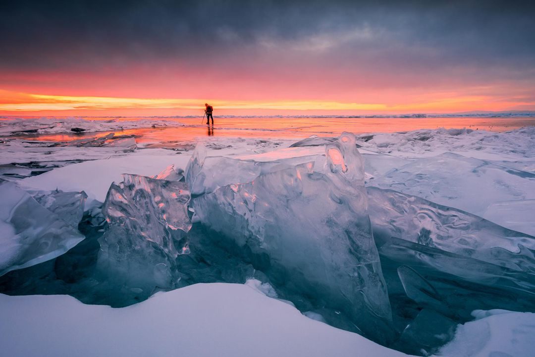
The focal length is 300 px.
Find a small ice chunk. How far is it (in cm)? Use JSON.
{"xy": [63, 204], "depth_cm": 140.4}
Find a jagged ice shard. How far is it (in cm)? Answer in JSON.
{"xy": [308, 234], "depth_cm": 105.6}
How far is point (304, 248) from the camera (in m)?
1.055
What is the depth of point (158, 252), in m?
1.074
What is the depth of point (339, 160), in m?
1.085
